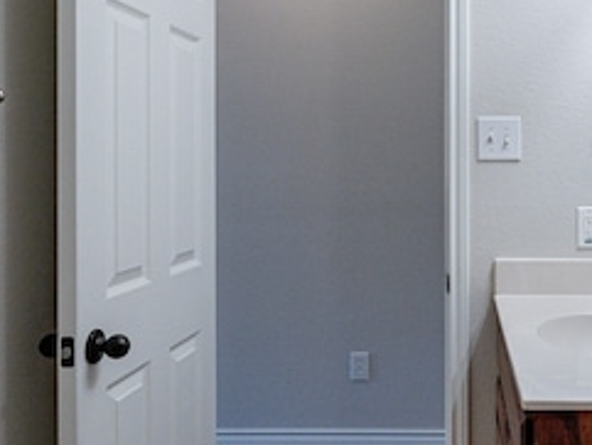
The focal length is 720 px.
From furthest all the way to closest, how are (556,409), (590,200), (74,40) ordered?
1. (590,200)
2. (74,40)
3. (556,409)

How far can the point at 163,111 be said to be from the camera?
174 cm

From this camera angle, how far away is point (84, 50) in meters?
1.39

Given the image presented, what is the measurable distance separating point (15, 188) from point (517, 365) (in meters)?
0.97

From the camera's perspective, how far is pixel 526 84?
73.3 inches

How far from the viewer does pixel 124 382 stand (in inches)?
63.2

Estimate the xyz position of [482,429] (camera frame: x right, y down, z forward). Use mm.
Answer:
(521, 568, 1986)

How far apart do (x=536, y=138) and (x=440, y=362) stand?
1.42 meters

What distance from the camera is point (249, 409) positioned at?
10.7 feet

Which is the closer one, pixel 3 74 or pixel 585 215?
pixel 3 74

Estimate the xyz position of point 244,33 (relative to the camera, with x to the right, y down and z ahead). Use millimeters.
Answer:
(-198, -800, 3109)

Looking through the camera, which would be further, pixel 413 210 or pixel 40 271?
pixel 413 210

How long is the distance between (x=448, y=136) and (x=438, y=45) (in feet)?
3.75

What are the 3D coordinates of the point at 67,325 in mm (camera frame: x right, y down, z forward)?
(-380, 174, 1415)

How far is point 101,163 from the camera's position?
1.48 m

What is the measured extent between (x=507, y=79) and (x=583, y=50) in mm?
223

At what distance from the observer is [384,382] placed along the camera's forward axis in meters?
3.11

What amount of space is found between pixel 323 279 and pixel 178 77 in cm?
148

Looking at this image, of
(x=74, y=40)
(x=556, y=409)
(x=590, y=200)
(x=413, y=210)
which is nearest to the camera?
(x=556, y=409)

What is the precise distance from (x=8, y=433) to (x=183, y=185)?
0.64m

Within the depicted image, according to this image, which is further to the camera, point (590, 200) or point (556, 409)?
point (590, 200)

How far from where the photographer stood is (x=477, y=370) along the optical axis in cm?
197

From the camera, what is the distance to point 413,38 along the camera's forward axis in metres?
2.94
